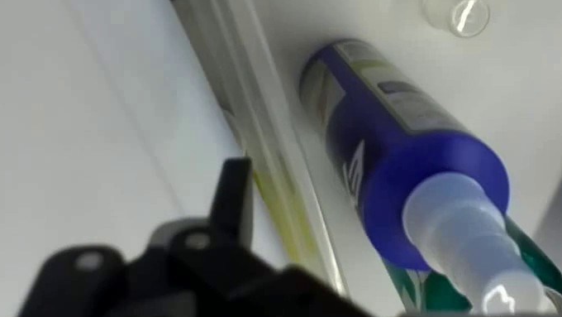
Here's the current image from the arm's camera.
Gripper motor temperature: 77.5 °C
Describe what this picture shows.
A dark gripper is near a blue bottle with a whitish cap, which stands on a pale surface beside a clear, see-through edge.
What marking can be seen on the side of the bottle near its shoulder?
White lettering
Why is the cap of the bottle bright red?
The cap isn't red; it is a whitish, translucent colour.
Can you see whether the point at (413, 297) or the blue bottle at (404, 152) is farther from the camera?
The point at (413, 297).
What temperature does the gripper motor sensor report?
The gripper motor temperature is 77.5 °C.
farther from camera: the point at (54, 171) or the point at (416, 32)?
The point at (416, 32).
